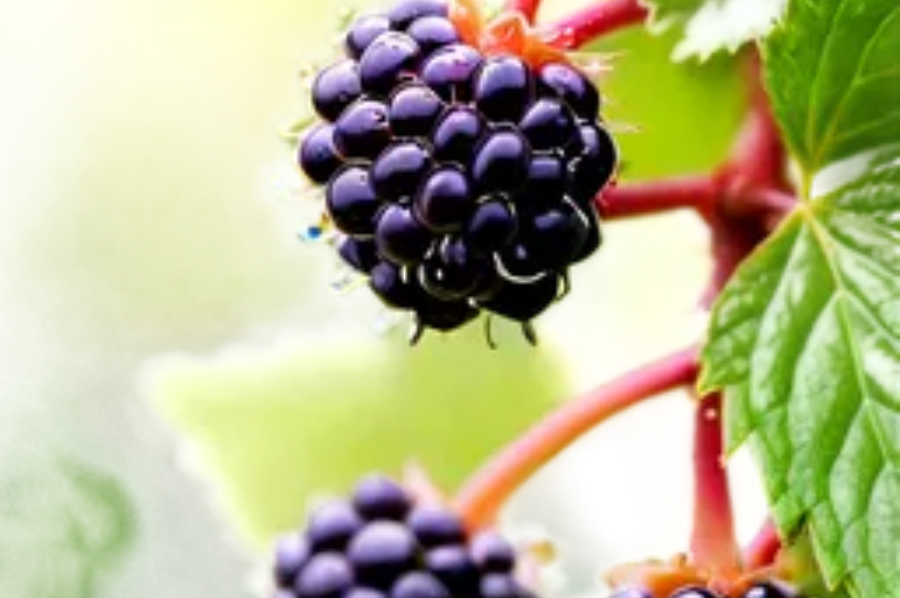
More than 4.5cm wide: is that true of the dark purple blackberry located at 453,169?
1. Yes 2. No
2
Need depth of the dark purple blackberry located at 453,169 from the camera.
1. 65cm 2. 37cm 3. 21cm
3
